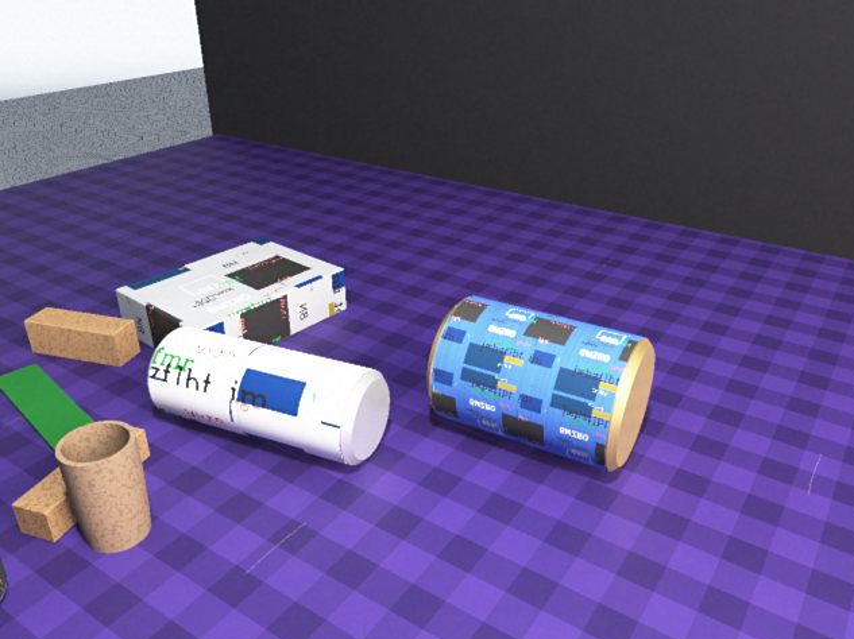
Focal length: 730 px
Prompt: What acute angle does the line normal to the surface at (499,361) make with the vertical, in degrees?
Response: 52 degrees

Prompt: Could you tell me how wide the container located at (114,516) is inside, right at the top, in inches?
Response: 1 inch

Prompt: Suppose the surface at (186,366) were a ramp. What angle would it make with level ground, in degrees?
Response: 44 degrees

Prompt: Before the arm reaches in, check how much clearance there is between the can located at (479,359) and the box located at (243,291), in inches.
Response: 6 inches

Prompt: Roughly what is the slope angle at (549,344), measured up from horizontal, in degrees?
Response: 25 degrees

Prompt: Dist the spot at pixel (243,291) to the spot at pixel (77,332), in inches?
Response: 4 inches

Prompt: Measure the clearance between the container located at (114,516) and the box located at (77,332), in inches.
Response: 6 inches

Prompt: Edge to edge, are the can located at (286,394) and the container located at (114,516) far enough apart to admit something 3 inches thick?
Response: No

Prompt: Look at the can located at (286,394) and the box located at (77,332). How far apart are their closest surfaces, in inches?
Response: 3 inches

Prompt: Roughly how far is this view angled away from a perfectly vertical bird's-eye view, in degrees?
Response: 62 degrees

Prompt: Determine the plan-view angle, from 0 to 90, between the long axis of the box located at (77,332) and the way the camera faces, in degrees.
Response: 74 degrees

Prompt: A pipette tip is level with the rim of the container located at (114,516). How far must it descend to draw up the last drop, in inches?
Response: 2 inches

